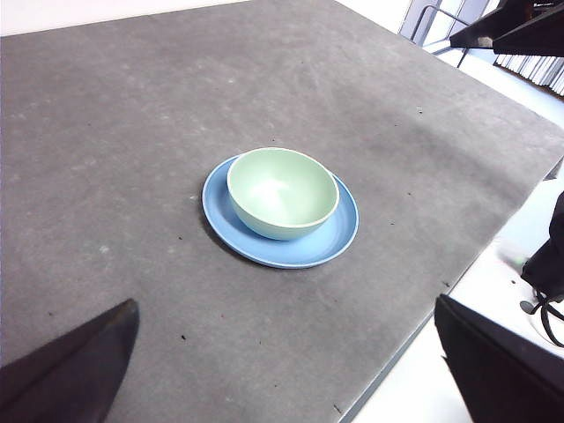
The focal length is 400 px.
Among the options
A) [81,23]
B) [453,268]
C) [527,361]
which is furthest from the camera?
[81,23]

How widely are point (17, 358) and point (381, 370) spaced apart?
0.33m

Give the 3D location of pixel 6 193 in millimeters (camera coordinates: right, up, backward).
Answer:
(-322, 21, -458)

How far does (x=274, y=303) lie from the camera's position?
43.1 cm

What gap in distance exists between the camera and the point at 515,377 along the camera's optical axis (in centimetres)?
8.4

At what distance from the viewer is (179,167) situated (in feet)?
1.80

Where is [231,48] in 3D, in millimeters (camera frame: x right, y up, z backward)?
(-117, 332, -815)

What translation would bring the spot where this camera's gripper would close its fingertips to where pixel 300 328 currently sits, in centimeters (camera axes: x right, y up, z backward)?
(1.2, -9.2, -29.5)

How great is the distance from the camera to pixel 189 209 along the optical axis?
49.9 centimetres

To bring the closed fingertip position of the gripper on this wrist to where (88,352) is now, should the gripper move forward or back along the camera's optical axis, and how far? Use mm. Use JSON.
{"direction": "back", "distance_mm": 27}

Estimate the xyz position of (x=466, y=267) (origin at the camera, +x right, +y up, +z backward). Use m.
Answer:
(0.235, -0.073, -0.531)

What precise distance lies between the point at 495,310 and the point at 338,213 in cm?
22.3

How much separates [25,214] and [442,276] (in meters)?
0.50

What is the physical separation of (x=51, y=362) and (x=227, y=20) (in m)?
0.94

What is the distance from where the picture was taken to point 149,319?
1.278 feet

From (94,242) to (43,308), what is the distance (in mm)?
85

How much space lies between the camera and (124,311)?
11.3 cm

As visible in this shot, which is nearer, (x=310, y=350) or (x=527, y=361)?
(x=527, y=361)

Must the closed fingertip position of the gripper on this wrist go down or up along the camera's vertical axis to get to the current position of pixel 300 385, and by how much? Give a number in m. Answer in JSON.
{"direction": "down", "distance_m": 0.134}

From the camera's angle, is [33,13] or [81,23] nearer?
[33,13]

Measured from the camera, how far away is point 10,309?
36.9 cm

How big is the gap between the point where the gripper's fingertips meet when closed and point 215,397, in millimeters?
276

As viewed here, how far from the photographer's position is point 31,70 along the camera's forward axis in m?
0.63

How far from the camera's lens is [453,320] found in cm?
10.8

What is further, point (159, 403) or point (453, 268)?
point (453, 268)

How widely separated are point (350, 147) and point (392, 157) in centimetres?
7.3

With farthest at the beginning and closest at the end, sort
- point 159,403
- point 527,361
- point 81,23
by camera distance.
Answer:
point 81,23 → point 159,403 → point 527,361
